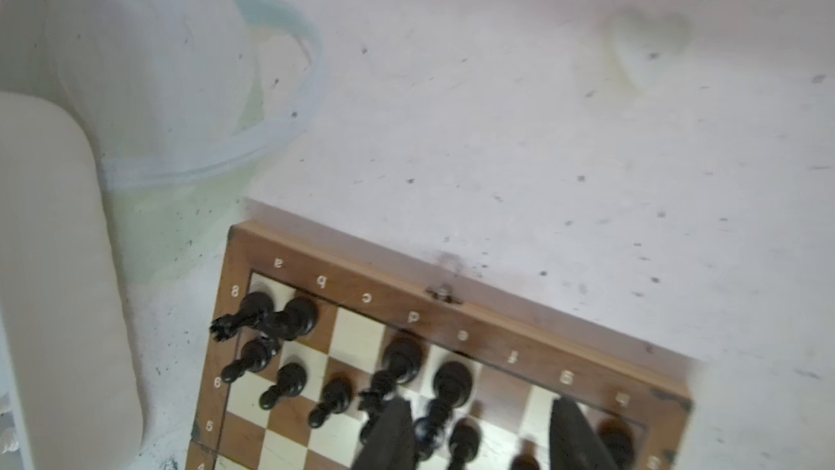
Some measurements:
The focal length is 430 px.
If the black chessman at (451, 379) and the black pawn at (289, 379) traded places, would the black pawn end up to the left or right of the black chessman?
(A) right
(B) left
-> A
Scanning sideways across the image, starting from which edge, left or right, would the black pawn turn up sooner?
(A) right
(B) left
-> B
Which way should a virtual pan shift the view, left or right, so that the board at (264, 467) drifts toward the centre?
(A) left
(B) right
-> A
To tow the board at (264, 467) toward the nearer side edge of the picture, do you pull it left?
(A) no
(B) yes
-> B
